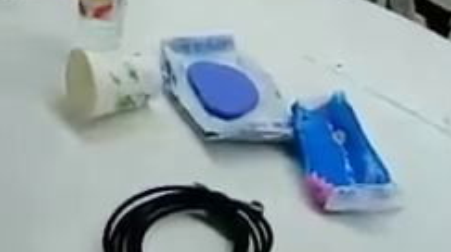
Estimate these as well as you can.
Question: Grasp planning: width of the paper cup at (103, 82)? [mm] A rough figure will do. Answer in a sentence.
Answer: It's about 59 millimeters across.

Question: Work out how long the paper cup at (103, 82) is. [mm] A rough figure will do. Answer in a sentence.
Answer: It comes to about 95 millimeters.

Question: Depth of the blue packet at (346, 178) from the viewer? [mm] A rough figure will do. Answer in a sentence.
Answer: I'd estimate 350 millimeters.

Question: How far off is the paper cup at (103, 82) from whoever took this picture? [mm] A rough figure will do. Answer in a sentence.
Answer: The paper cup at (103, 82) sits about 350 millimeters away.

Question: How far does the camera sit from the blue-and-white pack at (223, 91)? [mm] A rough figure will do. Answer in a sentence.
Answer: That's 451 millimeters.

